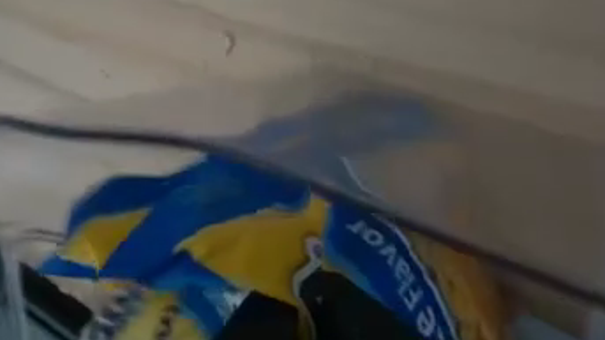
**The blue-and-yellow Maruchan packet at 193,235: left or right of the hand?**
left

